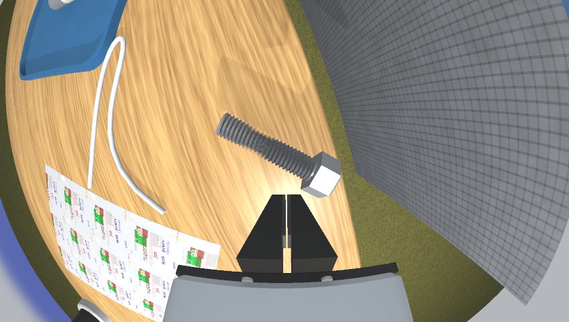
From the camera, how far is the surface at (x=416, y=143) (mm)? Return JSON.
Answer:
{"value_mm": 511}
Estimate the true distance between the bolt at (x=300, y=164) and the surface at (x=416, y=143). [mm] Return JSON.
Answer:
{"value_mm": 509}
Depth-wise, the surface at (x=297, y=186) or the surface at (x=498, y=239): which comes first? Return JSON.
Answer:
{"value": "surface at (x=297, y=186)"}
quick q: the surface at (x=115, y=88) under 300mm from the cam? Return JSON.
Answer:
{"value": true}
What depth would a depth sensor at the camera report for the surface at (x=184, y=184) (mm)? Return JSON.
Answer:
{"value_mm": 178}
